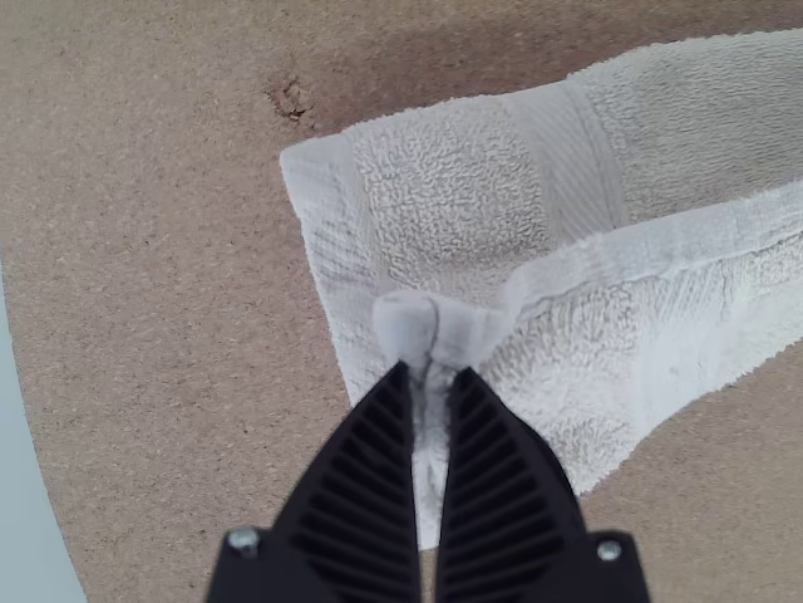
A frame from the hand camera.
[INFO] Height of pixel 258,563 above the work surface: 0.130 m
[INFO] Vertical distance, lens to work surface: 0.210 m
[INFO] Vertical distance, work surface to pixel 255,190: 0.000 m
